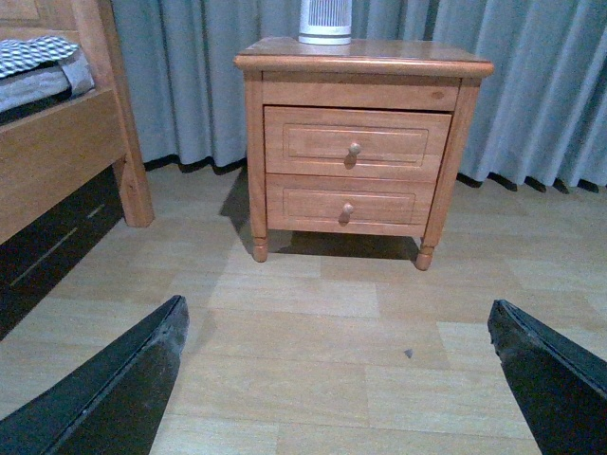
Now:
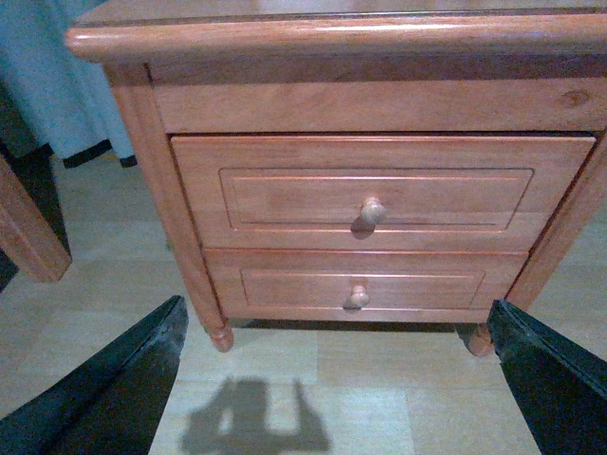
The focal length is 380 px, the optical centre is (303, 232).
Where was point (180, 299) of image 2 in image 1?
on the gripper
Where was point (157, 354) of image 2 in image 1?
on the gripper
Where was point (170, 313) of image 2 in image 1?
on the gripper
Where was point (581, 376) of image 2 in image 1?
on the gripper
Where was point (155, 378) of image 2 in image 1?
on the gripper
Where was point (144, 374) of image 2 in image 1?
on the gripper
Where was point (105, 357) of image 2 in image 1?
on the gripper
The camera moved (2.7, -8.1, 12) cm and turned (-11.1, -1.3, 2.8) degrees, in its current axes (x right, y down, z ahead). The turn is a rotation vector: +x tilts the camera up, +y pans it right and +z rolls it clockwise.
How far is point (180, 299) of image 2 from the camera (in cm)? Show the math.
In image 1: it moves with the camera, so can't triangulate
Depth ≈ 9.9 cm
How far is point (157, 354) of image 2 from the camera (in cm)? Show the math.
In image 1: it moves with the camera, so can't triangulate
Depth ≈ 8.5 cm
